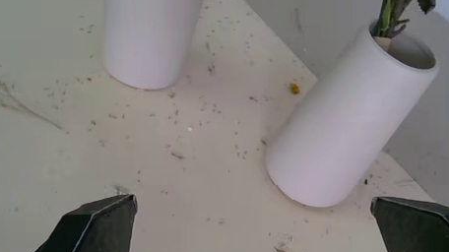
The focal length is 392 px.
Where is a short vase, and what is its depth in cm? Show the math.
Location: (152, 12)
Opposite edges: (105, 5), (199, 14)
Size in the image = √((199 − 105)² + (14 − 5)²) = 94 px
Actual size ≈ 7.4 cm
Depth = focal length × actual size ÷ size in the image = 392 × 7.4 ÷ 94 = 30.9 cm
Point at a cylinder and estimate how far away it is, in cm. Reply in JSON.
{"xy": [349, 119], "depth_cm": 26.2}
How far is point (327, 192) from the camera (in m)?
0.308
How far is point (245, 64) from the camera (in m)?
0.420
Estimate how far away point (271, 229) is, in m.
0.303
